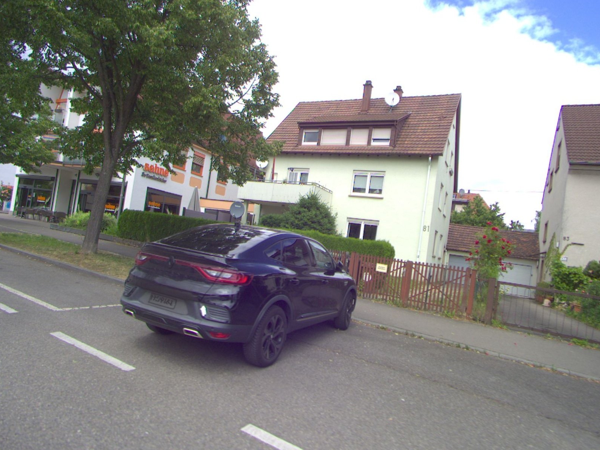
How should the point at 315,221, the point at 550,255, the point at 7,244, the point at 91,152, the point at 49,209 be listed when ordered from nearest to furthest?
the point at 7,244, the point at 91,152, the point at 315,221, the point at 550,255, the point at 49,209

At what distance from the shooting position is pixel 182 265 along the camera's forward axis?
3879 millimetres

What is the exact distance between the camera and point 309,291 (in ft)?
16.4

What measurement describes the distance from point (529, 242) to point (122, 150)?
26544 millimetres

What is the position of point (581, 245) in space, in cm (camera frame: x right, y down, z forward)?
(1328, 94, 1708)

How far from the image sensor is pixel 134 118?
10.9 meters

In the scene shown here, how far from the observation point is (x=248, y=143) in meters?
13.1

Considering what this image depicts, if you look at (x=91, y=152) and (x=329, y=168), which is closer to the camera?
(x=91, y=152)

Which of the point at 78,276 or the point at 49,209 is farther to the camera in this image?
the point at 49,209

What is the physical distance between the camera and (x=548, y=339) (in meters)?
7.69

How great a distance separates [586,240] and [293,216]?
1390 cm

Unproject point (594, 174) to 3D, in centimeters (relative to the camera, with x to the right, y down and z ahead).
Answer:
(1389, -228, 1716)

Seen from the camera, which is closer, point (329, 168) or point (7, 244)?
point (7, 244)

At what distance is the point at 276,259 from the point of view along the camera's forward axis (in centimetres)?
451

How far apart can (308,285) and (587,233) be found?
17.8m

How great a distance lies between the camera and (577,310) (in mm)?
13091

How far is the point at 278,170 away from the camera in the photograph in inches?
968

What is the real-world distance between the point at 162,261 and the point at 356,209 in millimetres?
18475

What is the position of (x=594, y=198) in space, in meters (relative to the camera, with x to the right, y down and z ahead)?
(13.84, -1.21, 17.06)

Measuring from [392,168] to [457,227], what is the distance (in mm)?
11615

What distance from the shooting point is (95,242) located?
10768mm

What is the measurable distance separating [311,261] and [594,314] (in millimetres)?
10763

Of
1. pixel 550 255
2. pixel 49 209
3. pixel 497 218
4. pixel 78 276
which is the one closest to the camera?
pixel 78 276
